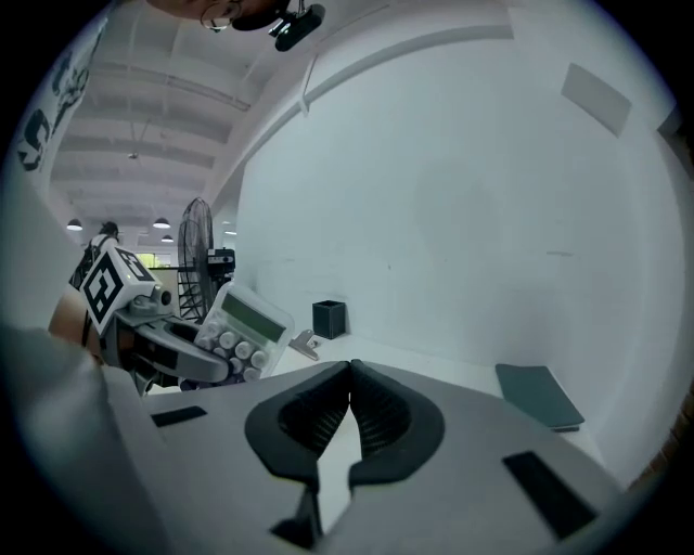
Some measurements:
Q1. Say the depth of the calculator @ 241,330.
a) 250 millimetres
b) 150 millimetres
A1. b

Q2. Say the depth of pixel 204,344.
a) 132 millimetres
b) 251 millimetres
c) 36 millimetres
d) 69 millimetres
A2. a

Q3. Say the depth of pixel 257,327.
a) 677 millimetres
b) 324 millimetres
c) 155 millimetres
d) 1414 millimetres
A3. c

Q4. Say the depth of pixel 388,213.
a) 536 millimetres
b) 299 millimetres
c) 961 millimetres
d) 167 millimetres
A4. a

Q5. Say the depth of pixel 251,222.
a) 3571 millimetres
b) 746 millimetres
c) 1258 millimetres
d) 2119 millimetres
A5. c

Q6. Say the depth of pixel 378,184.
a) 124 millimetres
b) 204 millimetres
c) 555 millimetres
d) 337 millimetres
A6. c

